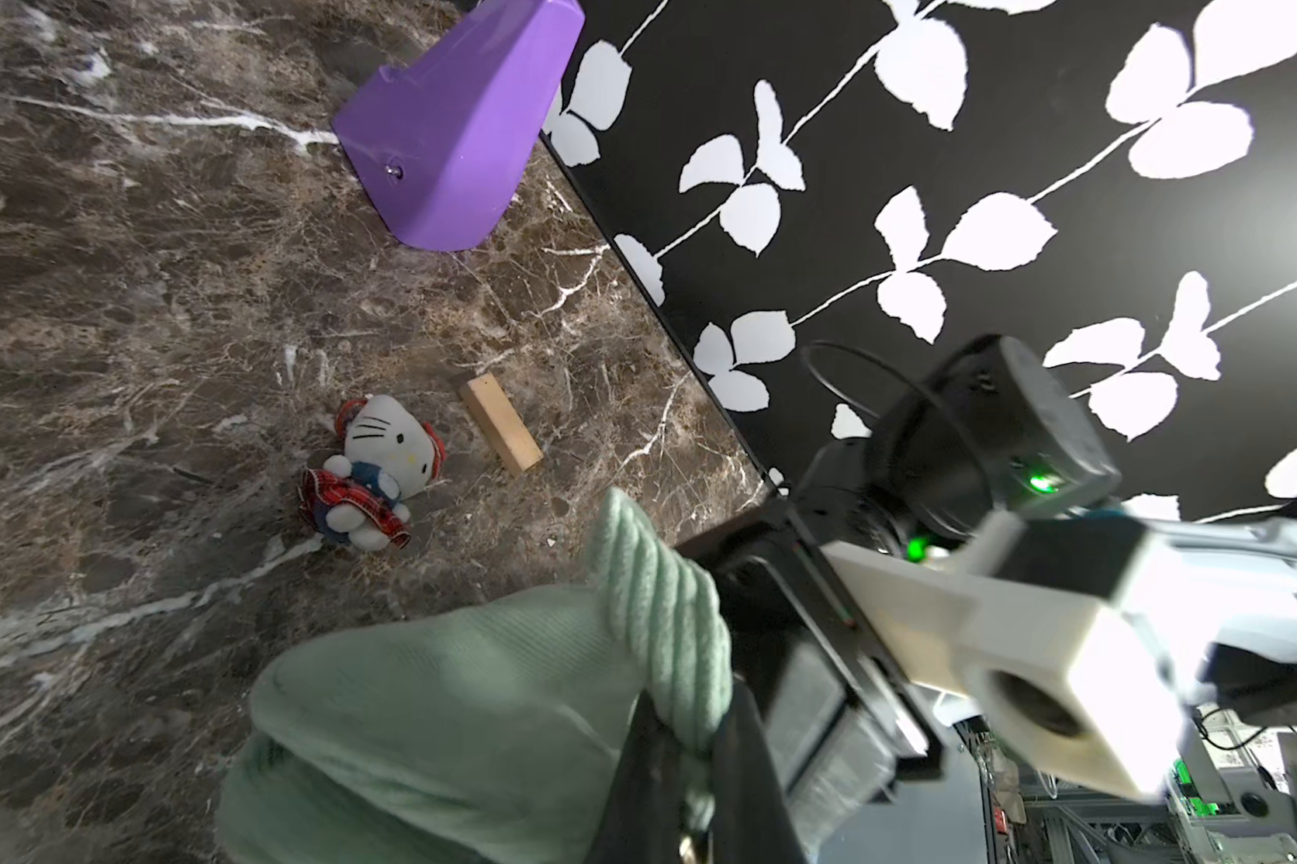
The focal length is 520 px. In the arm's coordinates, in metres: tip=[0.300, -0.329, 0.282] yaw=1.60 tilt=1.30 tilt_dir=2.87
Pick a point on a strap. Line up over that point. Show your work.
Strap: pixel (667, 606)
Spot straight below the gripper: (263, 815)
Offset right in the picture ≈ -0.020 m, ignoring height (the point only appears right of the landing spot because of the viewpoint)
Offset up in the picture ≈ 0.009 m
Picture right, in the arm's axes = (cos(yaw), sin(yaw)) = (cos(1.60), sin(1.60)) = (-0.029, 1.000)
Picture up, in the arm's axes = (-sin(yaw), cos(yaw)) = (-1.000, -0.029)
Move = offset right * picture right + offset up * picture up = -0.020 * (-0.029, 1.000) + 0.009 * (-1.000, -0.029) = (-0.008, -0.020) m
Goal = tip + move = (0.300, -0.329) + (-0.008, -0.020) = (0.292, -0.349) m
Length of the move = sqrt((-0.008)^2 + (-0.020)^2) = 0.022 m
Lined up to begin with (within 0.02 m)? 0.022 >= 0.02, so no
